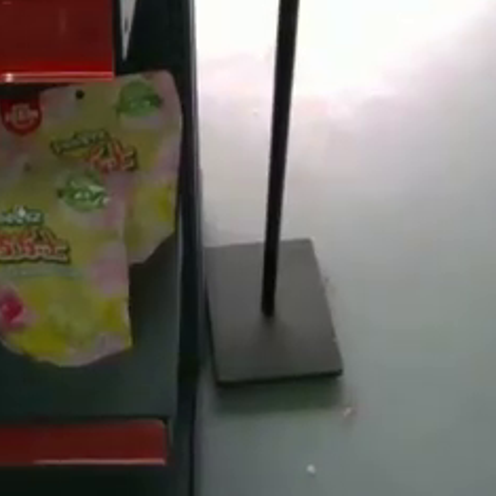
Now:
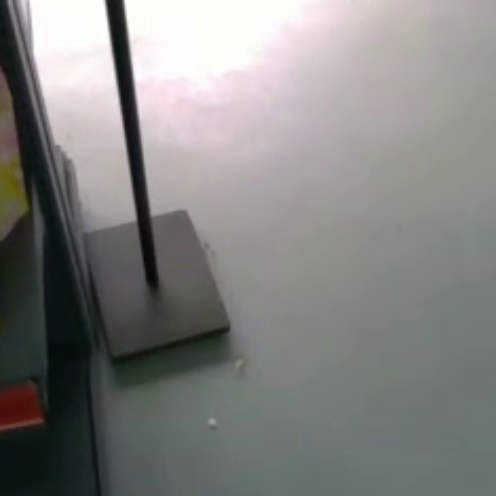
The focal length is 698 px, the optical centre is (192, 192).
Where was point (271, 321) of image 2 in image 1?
[384, 370]
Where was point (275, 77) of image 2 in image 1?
[419, 110]
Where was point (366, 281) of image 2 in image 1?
[493, 345]
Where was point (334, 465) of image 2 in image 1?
out of view
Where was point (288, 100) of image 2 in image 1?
[430, 137]
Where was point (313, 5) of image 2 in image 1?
[468, 39]
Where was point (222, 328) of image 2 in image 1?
[335, 371]
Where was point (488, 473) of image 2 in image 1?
out of view
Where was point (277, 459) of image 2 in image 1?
out of view
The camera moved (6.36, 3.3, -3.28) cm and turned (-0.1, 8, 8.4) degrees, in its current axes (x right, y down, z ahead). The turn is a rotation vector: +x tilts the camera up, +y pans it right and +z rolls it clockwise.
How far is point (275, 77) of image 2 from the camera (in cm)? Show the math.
In image 1: (419, 110)
Lens distortion: small
With the camera's turn undone = (419, 110) rotated by (0.1, -8, -8.4) degrees = (302, 87)
Shift in x = 302 - 275 = 27 px
Pixels from centre = 302 - 192 = 110 px
Depth = (focal length · move right - pixels from centre · move ahead) / shift = (698 · 6.36 - 110 · (-3.28)) / 27 = (4439.28 - (-360.8)) / 27 = 4800.08 / 27 = 177.8 cm
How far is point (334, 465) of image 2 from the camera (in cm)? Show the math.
In image 1: out of view, so can't triangulate
Depth ≈ 117.0 cm
